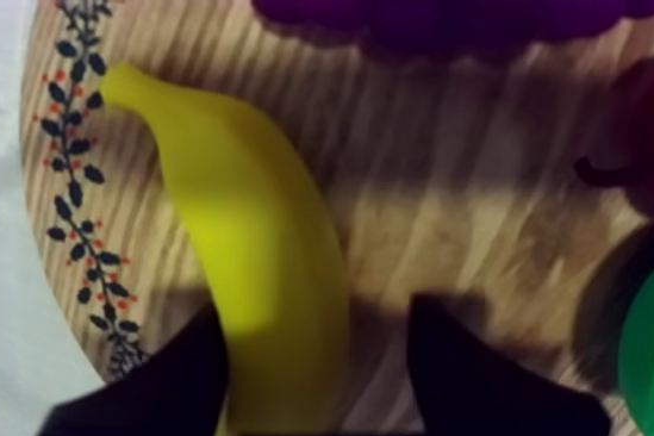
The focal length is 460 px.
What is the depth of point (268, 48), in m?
0.123
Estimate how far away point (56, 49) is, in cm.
11.9
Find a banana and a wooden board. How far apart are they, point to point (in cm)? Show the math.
Banana: pixel (248, 203), depth ~ 10.4 cm
Wooden board: pixel (440, 143), depth ~ 12.7 cm
Difference in the image plane ~ 5.4 cm
Depth difference = 12.7 - 10.4 = 2.3 cm
Total distance = sqrt(difference in the image plane**2 + depth difference**2) = sqrt(5.4**2 + 2.3**2) = 5.9 cm
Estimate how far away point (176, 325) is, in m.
0.146
